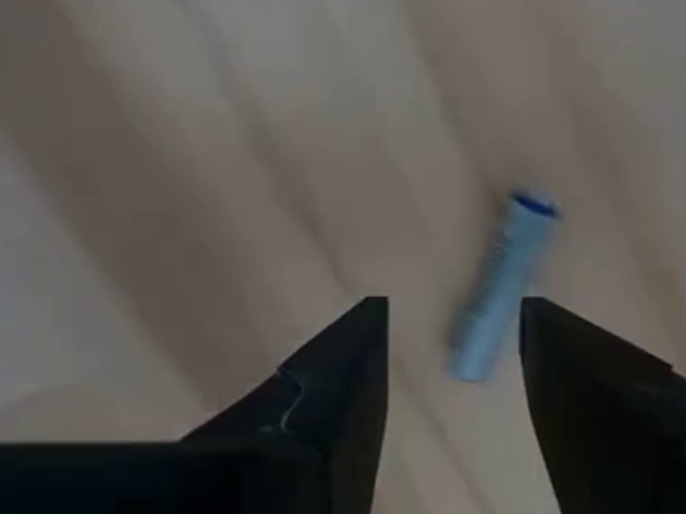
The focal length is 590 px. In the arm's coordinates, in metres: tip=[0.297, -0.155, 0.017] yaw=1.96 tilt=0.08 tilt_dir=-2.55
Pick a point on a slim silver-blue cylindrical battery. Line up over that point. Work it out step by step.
Slim silver-blue cylindrical battery: at (483, 331)
Going straight down, the gripper lands at: (442, 271)
Gap right in the picture ≈ 0.010 m
Gap up in the picture ≈ -0.015 m
Picture right, in the arm's axes = (cos(yaw), sin(yaw)) = (cos(1.96), sin(1.96)) = (-0.379, 0.925)
Picture up, in the arm's axes = (-sin(yaw), cos(yaw)) = (-0.925, -0.379)
Move = gap right × picture right + gap up × picture up = 0.010 × (-0.379, 0.925) + (-0.015) × (-0.925, -0.379) = (0.010, 0.015) m
New position = tip + move = (0.297, -0.155) + (0.010, 0.015) = (0.307, -0.140) m
Distance to move = √(0.010² + 0.015²) = 0.018 m
Lined up already (within 0.02 m)? 0.018 < 0.02, so yes
